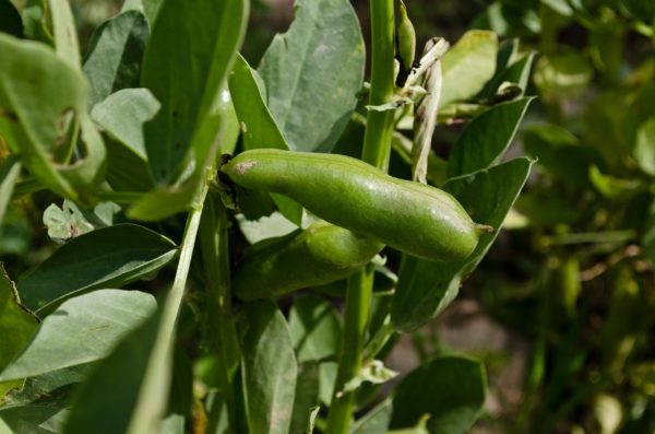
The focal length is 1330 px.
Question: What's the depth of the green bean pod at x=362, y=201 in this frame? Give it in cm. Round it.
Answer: 48 cm.

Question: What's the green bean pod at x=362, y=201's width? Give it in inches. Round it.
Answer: 1 in.

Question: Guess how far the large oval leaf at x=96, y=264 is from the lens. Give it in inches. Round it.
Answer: 21 in.

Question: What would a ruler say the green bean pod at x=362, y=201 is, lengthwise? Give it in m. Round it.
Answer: 0.09 m.

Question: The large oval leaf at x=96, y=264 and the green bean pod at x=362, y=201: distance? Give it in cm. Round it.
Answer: 11 cm.

